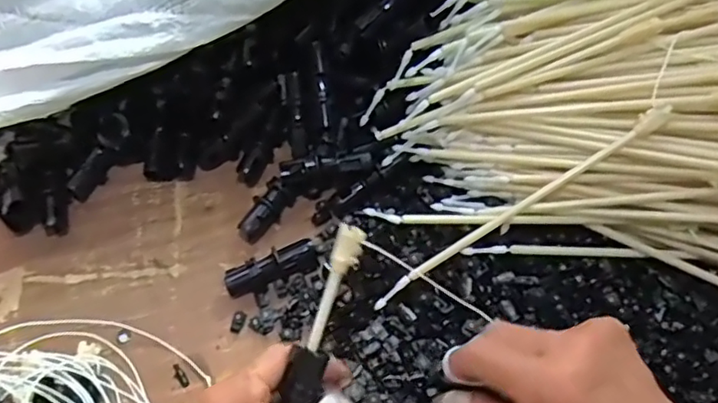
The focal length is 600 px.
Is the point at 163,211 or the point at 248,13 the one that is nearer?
the point at 248,13

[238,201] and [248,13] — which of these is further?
[238,201]

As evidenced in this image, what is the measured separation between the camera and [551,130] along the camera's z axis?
0.410 m

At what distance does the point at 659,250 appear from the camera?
41.2cm

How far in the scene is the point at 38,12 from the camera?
0.421 metres

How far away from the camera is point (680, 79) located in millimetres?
402

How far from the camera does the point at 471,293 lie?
0.405 meters

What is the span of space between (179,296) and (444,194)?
20.5 centimetres

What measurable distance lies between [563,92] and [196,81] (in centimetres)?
26.7

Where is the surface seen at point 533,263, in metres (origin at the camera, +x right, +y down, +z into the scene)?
(0.120, 0.043, 0.412)

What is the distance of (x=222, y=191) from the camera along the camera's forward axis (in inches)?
18.40

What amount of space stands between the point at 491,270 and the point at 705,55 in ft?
0.662

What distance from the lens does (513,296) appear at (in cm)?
40.6

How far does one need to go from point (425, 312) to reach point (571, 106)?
0.174 m

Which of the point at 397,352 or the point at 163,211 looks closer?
the point at 397,352

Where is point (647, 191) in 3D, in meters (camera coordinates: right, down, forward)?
(0.194, -0.007, 0.402)

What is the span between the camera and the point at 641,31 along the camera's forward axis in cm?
40.2

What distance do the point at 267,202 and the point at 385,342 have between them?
132mm

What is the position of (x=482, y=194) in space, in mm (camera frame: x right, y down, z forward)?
(89, -5, 430)

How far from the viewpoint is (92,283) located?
17.13 inches

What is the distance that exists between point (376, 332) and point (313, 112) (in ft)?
0.574
